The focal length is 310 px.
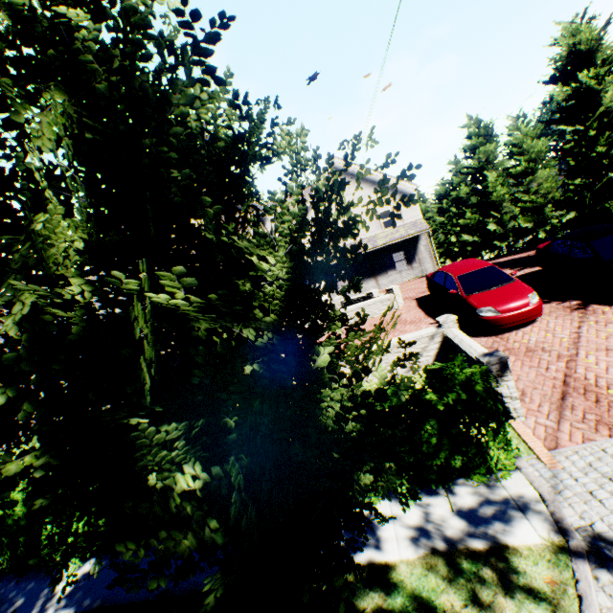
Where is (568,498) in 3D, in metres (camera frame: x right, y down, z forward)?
(3.55, 2.60, 4.16)

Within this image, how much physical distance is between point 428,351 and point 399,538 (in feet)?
16.6

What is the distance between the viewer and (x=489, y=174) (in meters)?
24.6

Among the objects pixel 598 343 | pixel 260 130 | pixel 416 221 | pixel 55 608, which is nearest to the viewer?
pixel 260 130

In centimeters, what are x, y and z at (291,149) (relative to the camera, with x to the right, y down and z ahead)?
(-11, -119, 234)

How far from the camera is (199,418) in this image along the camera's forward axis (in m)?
2.18

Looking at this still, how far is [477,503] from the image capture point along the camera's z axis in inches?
177

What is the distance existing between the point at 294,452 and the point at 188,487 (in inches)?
30.3

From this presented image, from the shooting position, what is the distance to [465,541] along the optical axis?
13.1ft

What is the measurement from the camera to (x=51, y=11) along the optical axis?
1.77 meters

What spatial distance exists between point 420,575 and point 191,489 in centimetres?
344

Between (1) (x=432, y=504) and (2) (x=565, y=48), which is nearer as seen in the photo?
(1) (x=432, y=504)

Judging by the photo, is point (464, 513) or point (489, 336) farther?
point (489, 336)

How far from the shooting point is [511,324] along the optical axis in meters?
8.84

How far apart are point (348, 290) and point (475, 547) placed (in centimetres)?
453

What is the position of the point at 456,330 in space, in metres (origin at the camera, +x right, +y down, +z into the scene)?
(3.93, 0.64, 8.03)

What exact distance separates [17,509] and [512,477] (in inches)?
365

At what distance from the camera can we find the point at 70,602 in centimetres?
522

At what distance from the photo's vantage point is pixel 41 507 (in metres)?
6.06

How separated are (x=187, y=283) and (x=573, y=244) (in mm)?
12944

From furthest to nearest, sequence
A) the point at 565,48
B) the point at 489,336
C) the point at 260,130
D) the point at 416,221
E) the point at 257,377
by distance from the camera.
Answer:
the point at 416,221, the point at 565,48, the point at 489,336, the point at 260,130, the point at 257,377

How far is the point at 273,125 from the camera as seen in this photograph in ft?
8.09

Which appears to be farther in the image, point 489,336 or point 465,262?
point 465,262
